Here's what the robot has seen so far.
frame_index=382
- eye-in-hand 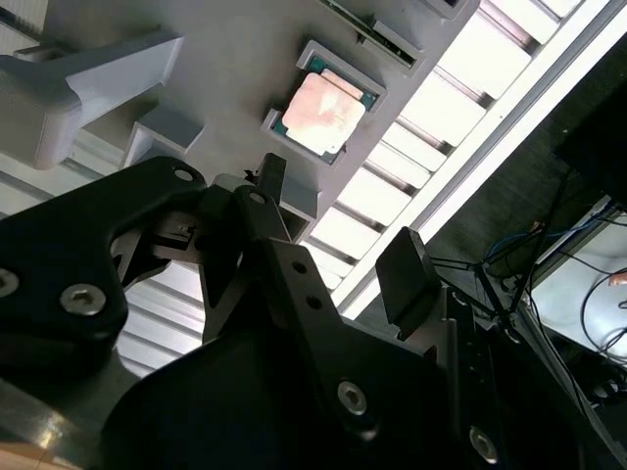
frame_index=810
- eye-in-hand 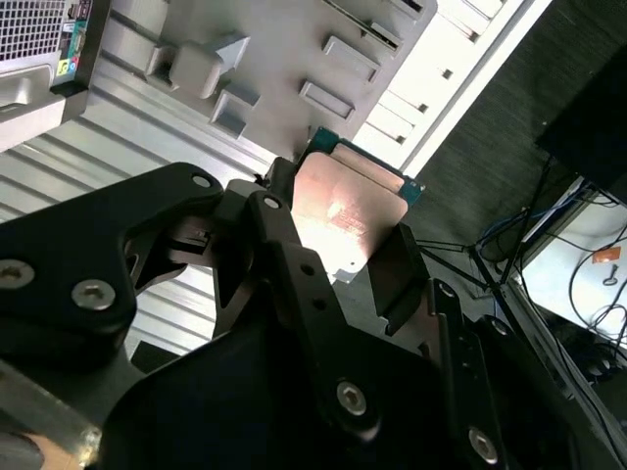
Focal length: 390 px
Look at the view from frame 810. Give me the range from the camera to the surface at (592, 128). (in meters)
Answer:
approximately 1.085 m
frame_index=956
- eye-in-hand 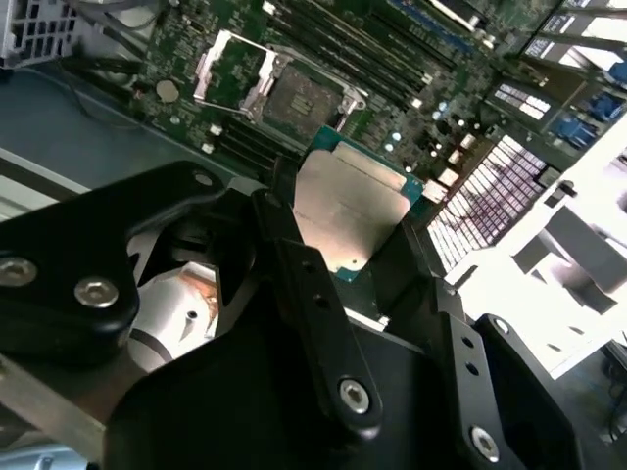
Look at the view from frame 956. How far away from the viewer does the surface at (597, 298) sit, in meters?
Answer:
approximately 0.469 m
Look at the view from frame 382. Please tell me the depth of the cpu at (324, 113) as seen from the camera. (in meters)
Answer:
approximately 0.245 m
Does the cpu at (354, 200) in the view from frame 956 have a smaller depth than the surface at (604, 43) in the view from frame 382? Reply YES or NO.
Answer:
YES
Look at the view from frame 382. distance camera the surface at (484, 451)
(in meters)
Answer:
approximately 0.065 m
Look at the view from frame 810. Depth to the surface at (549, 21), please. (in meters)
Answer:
approximately 1.079 m
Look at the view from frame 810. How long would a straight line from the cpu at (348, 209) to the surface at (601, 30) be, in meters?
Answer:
approximately 1.366 m
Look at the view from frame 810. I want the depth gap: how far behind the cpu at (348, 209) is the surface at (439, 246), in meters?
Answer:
approximately 1.238 m
